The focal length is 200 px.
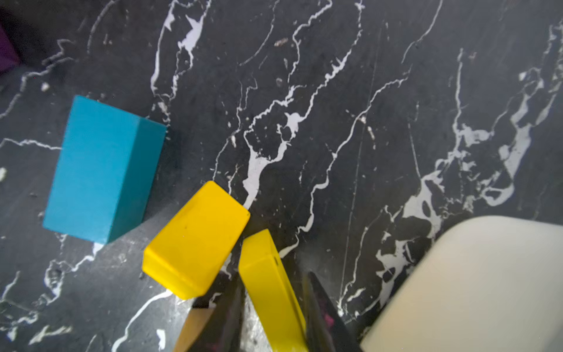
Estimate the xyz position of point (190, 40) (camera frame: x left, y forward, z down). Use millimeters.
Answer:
(42, 99, -61)

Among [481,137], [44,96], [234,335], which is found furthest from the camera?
[481,137]

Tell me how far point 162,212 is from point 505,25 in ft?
0.707

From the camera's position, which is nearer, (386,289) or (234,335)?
(234,335)

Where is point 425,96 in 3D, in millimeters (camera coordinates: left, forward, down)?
(-86, 112, -40)

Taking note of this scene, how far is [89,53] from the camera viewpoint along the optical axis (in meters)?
0.095

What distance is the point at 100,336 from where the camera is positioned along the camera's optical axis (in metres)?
0.104

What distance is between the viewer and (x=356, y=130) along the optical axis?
0.360ft

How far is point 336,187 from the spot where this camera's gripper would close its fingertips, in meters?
0.056

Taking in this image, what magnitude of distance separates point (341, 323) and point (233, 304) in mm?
39

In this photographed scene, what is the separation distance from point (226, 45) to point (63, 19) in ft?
0.250

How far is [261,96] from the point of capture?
104mm

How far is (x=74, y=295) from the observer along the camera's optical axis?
0.102m

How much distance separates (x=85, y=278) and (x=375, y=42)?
0.632 ft

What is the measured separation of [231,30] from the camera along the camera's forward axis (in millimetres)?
100

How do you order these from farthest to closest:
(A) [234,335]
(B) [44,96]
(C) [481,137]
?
(C) [481,137]
(B) [44,96]
(A) [234,335]

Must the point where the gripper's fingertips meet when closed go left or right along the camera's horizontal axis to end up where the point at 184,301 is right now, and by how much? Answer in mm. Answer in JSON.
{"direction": "left", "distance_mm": 50}

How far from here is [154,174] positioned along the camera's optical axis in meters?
0.100

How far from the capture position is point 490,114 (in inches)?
4.58

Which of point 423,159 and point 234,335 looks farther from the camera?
point 423,159

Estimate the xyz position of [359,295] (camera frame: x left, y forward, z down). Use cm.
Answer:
(-5.0, 11.7, 6.9)

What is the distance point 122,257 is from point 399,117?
6.54 inches

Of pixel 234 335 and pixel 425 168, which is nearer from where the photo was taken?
pixel 234 335

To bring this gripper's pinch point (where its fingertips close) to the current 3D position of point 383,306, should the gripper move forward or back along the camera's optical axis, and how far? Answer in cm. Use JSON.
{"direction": "forward", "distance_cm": 2.3}

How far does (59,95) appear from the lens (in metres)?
0.095

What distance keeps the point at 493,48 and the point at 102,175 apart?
207 mm

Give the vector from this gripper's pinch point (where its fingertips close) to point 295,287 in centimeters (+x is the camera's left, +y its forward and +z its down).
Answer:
(-1.1, 1.8, 1.2)
